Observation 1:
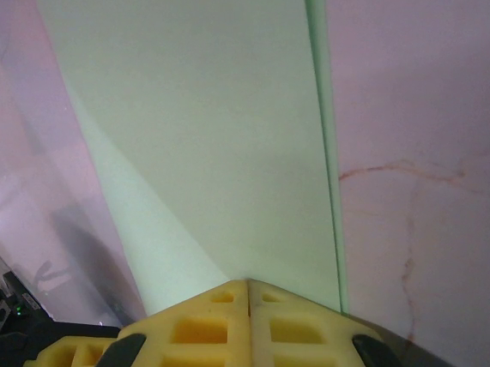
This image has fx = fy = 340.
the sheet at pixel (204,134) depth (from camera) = 3.3 in.
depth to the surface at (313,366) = 2.4 in.
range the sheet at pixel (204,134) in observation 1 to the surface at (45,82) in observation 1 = 3.9 in.
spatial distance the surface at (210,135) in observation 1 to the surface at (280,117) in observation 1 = 0.9 in.
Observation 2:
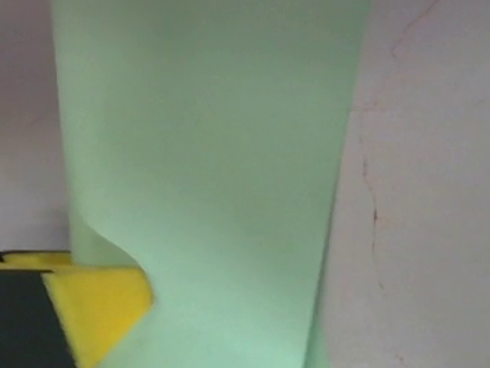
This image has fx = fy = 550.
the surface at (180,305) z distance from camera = 7.9 in.
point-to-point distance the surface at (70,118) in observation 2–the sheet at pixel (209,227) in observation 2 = 2.7 in.
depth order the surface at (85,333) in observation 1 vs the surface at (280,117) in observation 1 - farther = The surface at (85,333) in observation 1.
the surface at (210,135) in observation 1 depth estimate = 3.2 in.
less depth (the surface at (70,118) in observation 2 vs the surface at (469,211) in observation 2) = The surface at (469,211) in observation 2.
